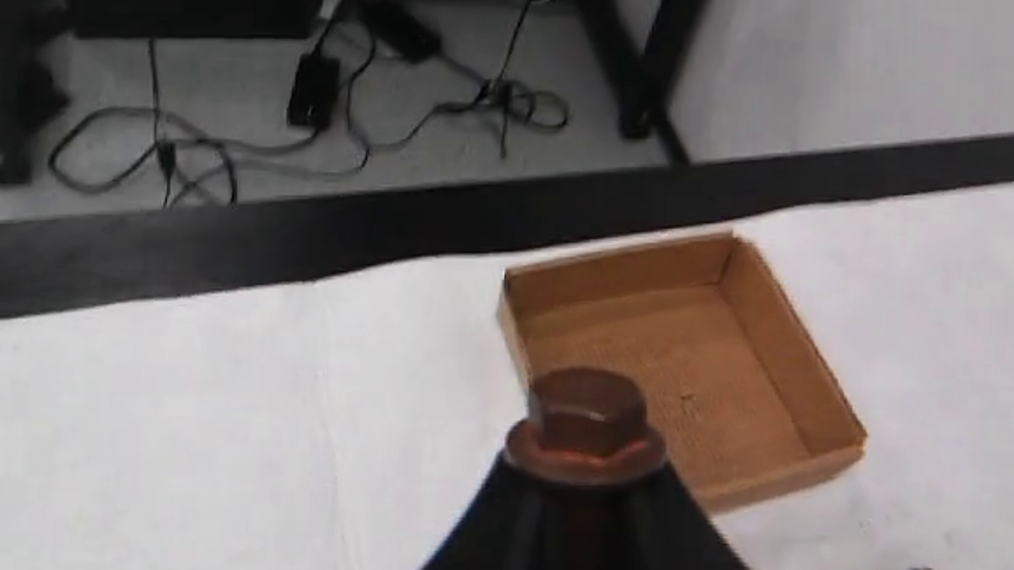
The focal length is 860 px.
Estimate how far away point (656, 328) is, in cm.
53.0
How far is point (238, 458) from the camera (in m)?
0.437
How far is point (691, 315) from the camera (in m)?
0.542
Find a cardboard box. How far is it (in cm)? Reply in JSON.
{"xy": [689, 317], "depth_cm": 54.1}
